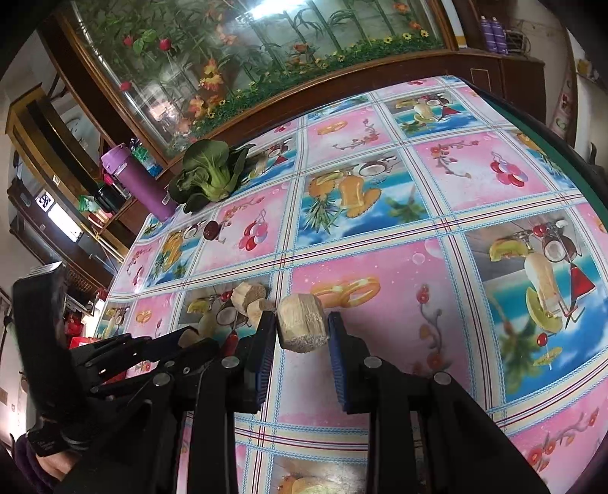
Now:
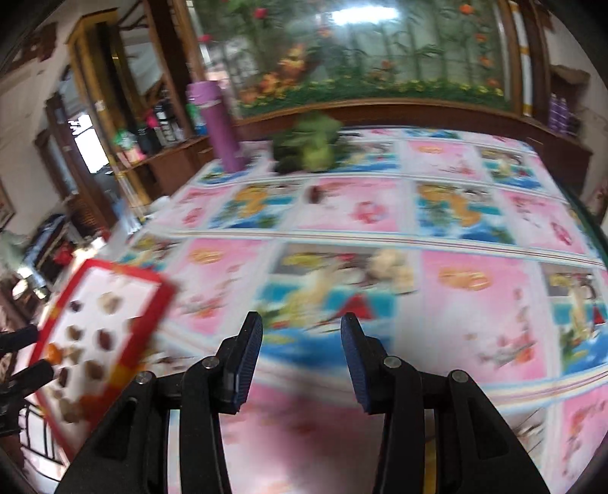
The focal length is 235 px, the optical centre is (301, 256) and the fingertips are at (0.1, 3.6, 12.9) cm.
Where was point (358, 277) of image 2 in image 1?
[233, 316]
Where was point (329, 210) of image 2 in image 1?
[222, 244]
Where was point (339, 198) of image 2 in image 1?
[232, 226]
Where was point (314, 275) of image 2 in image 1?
[202, 321]
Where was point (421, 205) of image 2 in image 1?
[306, 206]
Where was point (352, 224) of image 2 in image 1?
[235, 255]
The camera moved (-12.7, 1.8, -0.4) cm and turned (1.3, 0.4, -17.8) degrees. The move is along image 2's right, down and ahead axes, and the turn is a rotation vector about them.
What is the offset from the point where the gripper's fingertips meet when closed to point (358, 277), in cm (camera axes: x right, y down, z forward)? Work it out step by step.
In image 1: (233, 316)
Lens distortion: small
Corrected for the turn = (233, 316) rotated by (-1.3, -0.4, 17.8) degrees = (215, 298)
Disparity in x = 215 - 358 = -143 px
Pixels from centre = 215 - 301 = -86 px
Depth = (focal length · move right - pixels from centre · move ahead) / disparity = (235 · (-12.7) - (-86) · (-0.4)) / (-143) = (-2984.5 - 34.4) / (-143) = -3018.9 / (-143) = 21.1 cm
Right of the camera = (x - centre x) · depth / focal length = (358 - 301) · 21.1 / 235 = 5.1 cm
Down from the camera = (y - centre y) · depth / focal length = (277 - 256) · 21.1 / 235 = 1.9 cm
Offset = (right, down, depth) - fingertips = (5.1, 1.9, 21.1) - (0.1, 3.6, 12.9) = (5.0, -1.7, 8.2) cm
Between the fingers? no
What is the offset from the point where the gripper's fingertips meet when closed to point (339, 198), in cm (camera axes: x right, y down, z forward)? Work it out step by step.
In image 1: (232, 226)
Lens distortion: small
Corrected for the turn = (232, 226) rotated by (-1.3, -0.4, 17.8) degrees = (242, 211)
Disparity in x = 242 - 339 = -97 px
Pixels from centre = 242 - 301 = -59 px
Depth = (focal length · move right - pixels from centre · move ahead) / disparity = (235 · (-12.7) - (-59) · (-0.4)) / (-97) = (-2984.5 - 23.6) / (-97) = -3008.1 / (-97) = 31.0 cm
Right of the camera ≈ 5.2 cm
Down from the camera ≈ -7.9 cm
Offset = (right, down, depth) - fingertips = (5.2, -7.9, 31.0) - (0.1, 3.6, 12.9) = (5.1, -11.5, 18.1) cm
Between the fingers? no
